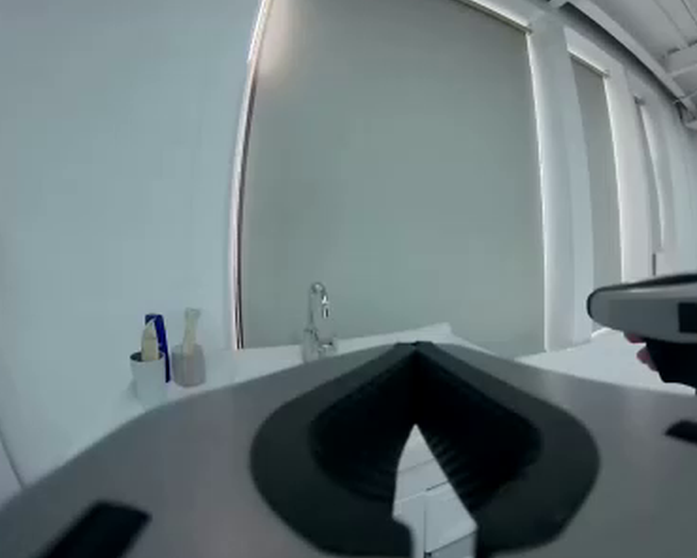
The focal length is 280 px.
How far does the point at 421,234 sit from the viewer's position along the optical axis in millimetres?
1099

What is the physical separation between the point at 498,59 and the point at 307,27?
1.033 meters

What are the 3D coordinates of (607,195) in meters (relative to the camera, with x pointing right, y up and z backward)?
(1.740, 0.486, -1.371)

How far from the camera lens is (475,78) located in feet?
3.506

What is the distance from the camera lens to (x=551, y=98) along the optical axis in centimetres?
109.3

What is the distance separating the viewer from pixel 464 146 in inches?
43.27

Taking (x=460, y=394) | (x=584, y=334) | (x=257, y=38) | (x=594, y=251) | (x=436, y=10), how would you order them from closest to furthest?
1. (x=460, y=394)
2. (x=257, y=38)
3. (x=436, y=10)
4. (x=584, y=334)
5. (x=594, y=251)

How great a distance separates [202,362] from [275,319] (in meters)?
0.313

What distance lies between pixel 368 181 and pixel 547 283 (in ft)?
3.678

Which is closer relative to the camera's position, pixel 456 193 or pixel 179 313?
pixel 179 313

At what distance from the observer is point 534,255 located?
1.274 m

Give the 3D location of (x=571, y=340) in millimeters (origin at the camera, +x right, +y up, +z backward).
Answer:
(1122, -381, -1221)

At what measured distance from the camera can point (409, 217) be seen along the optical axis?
1079 mm

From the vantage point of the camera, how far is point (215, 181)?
77.6 cm

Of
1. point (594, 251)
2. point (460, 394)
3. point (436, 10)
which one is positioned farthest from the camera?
point (594, 251)

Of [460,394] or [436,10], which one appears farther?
[436,10]

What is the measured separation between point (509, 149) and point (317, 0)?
1.160m

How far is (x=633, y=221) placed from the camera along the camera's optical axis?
136.9 cm

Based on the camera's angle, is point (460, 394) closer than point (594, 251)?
Yes

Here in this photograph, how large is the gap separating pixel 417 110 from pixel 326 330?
0.948 metres

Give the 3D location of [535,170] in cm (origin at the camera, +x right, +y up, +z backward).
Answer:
(99.6, 54.9, -122.4)

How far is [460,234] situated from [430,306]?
33.4 cm

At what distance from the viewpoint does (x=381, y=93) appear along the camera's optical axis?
0.978 m
